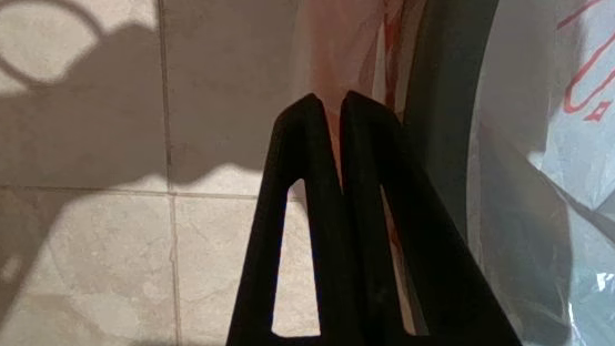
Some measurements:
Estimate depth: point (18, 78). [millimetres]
around 432 mm
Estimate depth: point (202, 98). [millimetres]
around 432 mm
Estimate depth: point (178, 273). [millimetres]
around 472 mm
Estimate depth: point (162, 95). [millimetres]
around 433 mm
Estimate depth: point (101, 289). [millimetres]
around 478 mm
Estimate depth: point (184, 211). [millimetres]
around 457 mm
